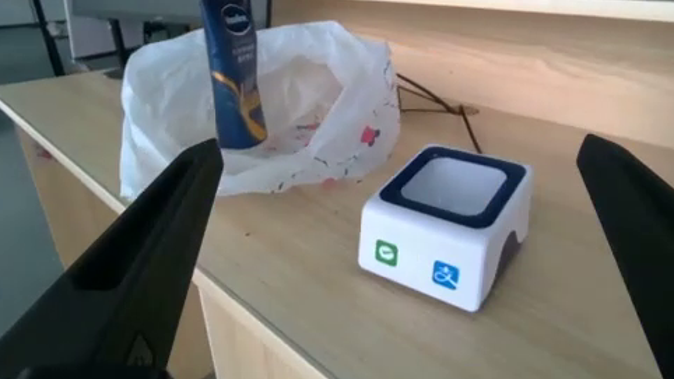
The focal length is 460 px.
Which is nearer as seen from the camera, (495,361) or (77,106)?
(495,361)

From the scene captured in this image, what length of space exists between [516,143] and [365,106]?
20.8 cm

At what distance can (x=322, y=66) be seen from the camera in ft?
2.051

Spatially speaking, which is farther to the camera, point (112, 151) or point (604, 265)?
point (112, 151)

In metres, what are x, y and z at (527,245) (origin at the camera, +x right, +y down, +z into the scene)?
(0.157, 0.046, 0.366)

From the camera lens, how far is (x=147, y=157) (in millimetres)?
422

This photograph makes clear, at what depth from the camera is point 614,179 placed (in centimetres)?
9.9

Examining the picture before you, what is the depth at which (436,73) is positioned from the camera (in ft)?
2.405

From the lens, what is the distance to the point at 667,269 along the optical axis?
8.0 centimetres

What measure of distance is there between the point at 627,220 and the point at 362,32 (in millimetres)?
776

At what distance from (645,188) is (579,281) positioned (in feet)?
0.882

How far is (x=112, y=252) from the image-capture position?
0.082m

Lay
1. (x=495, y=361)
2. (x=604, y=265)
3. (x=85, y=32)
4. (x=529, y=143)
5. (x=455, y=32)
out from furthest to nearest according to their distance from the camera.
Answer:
1. (x=85, y=32)
2. (x=455, y=32)
3. (x=529, y=143)
4. (x=604, y=265)
5. (x=495, y=361)

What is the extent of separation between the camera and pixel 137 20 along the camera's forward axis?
95.9cm

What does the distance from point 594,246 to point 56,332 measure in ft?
1.272

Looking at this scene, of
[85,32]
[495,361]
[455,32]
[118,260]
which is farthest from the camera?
[85,32]

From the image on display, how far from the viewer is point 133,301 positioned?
7.4 cm

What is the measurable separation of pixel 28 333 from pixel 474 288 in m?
0.257

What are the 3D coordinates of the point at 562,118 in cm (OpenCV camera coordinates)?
(31.6, -9.9, 61.0)

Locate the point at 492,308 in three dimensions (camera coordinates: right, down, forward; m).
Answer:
(0.107, 0.082, 0.308)

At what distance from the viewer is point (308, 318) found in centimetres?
31.7

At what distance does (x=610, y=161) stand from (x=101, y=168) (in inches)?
22.61

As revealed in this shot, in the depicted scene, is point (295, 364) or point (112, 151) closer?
point (295, 364)
